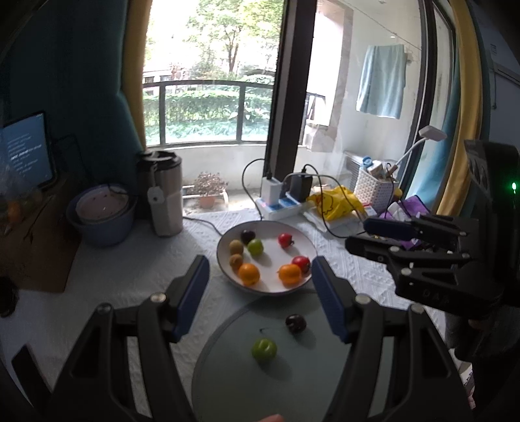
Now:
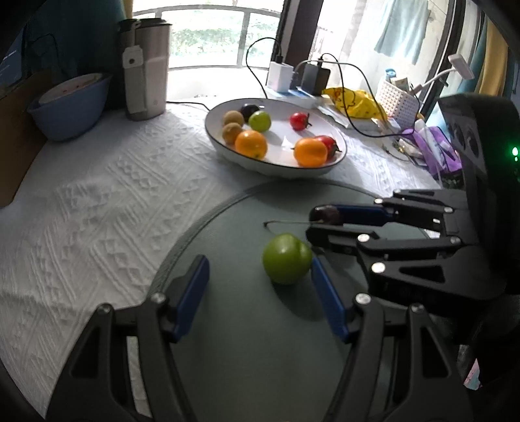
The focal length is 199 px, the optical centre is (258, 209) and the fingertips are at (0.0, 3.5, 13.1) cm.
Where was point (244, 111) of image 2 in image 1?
[243, 237]
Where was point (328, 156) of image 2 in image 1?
[303, 272]
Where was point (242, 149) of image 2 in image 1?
[243, 279]
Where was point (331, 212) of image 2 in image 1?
[299, 320]
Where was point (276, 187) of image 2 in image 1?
[267, 301]
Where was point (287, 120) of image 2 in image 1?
[276, 238]
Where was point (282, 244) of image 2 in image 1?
[267, 345]
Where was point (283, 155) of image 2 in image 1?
[272, 275]
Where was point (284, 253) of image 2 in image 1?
[266, 351]
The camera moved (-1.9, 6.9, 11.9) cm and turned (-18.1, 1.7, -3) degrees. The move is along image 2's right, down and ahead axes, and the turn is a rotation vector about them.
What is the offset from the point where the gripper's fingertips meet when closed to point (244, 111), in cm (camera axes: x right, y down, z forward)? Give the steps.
In image 1: (243, 237)
Lens distortion: too large to triangulate
Depth by eye ≈ 25.5 cm
Right of the camera ≈ -2.0 cm
Down from the camera ≈ -13.7 cm
Offset = (right, down, depth) - fingertips = (-2.0, -13.7, 25.5) - (0.0, 3.5, 13.1) = (-2.0, -17.2, 12.4) cm
Would the fingertips close on that exact spot? no
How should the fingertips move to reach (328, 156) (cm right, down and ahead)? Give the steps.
In image 1: (303, 272)
Lens distortion: too large to triangulate
Depth by eye ≈ 21.8 cm
Right of the camera ≈ 8.2 cm
Down from the camera ≈ -6.3 cm
Offset = (right, down, depth) - fingertips = (8.2, -6.3, 21.8) - (0.0, 3.5, 13.1) = (8.2, -9.8, 8.7) cm
Would the fingertips close on that exact spot? no
